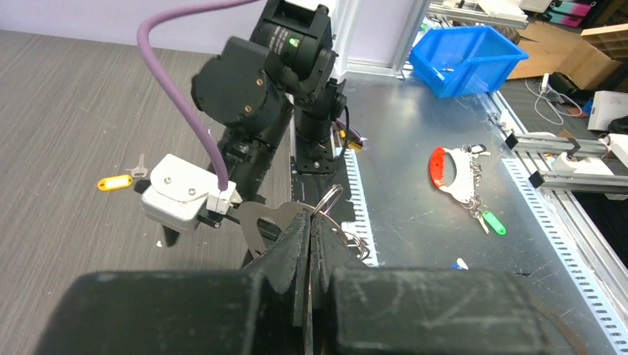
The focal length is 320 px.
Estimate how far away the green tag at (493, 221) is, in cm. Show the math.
Real size ≈ 5.0 cm
Edges: (484, 212), (505, 233)
Size in pixels = √((505 − 484)² + (233 − 212)²) = 30 px
Depth = focal length × real size ÷ size in pixels = 320 × 5.0 ÷ 30 = 53.3 cm
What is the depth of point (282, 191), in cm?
54.7
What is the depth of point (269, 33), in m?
0.304
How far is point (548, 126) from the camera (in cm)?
236.2
